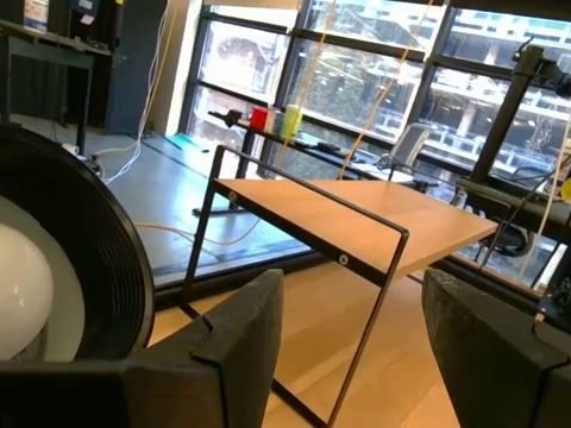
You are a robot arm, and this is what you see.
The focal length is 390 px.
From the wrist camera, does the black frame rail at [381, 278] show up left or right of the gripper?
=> right
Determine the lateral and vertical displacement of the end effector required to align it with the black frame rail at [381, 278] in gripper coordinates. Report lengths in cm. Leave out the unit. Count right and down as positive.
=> 3.9, 7.4
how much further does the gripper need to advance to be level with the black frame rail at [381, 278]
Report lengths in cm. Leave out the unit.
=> 13.7
